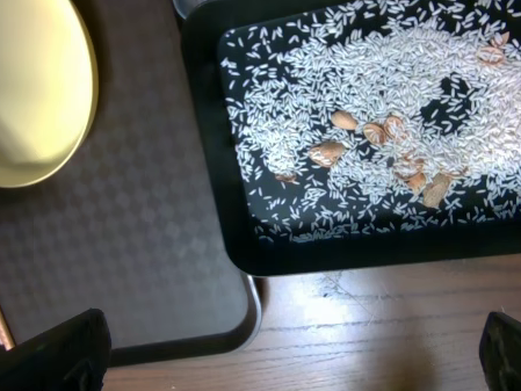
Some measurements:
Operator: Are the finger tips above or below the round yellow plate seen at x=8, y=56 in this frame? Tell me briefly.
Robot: The finger tips appear below the round yellow plate seen at x=8, y=56 in the frame.
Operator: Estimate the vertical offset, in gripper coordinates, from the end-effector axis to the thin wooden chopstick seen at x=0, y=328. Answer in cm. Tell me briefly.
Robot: It's 19.8 centimeters down.
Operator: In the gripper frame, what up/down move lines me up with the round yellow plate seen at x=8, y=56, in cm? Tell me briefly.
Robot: It's 5.6 centimeters up.
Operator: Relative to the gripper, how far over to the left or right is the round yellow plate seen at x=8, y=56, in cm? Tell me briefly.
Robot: About 22.8 centimeters left, I think.
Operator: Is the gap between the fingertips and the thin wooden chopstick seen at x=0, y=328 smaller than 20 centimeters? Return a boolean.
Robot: False
